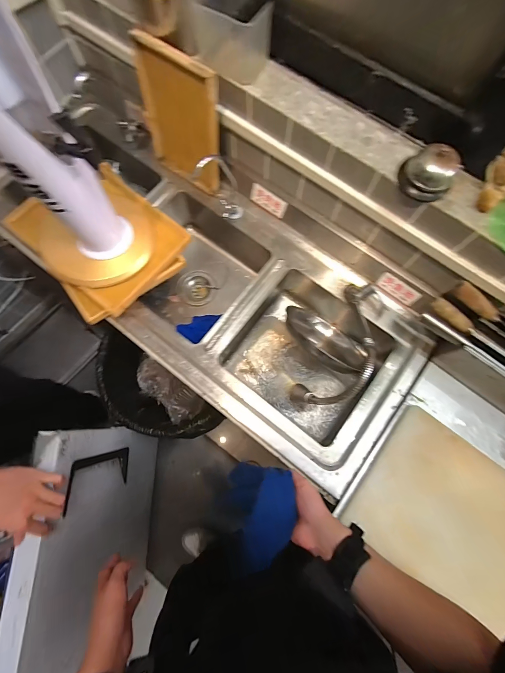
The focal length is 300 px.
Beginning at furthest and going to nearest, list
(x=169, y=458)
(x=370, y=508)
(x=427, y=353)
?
(x=169, y=458), (x=427, y=353), (x=370, y=508)

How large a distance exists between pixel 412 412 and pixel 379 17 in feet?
2.375

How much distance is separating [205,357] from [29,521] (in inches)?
15.93

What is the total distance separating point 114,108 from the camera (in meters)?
0.851

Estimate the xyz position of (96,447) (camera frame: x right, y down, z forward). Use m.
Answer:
(-0.374, 0.267, 0.718)

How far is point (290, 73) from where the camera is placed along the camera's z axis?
0.579 m

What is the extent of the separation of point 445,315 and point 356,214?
286 mm

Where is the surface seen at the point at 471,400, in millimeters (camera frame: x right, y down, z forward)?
(503, 147, 687)

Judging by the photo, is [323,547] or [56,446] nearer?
[323,547]

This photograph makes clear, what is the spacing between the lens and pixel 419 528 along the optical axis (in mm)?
619

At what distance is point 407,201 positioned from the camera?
1.805 ft

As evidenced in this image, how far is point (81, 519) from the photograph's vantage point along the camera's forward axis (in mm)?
650

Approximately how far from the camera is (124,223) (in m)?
0.681

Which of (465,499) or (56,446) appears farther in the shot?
(465,499)

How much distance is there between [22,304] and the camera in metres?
1.321

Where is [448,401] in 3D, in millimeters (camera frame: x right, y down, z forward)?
(443, 146, 676)

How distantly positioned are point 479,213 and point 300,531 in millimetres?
605

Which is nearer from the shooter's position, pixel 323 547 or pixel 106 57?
pixel 323 547

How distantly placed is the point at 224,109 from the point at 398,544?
0.964m

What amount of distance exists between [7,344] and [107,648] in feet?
4.668

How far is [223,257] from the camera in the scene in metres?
0.907

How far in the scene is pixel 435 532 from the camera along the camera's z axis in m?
0.620

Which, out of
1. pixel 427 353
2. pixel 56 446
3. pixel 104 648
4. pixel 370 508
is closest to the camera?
pixel 104 648
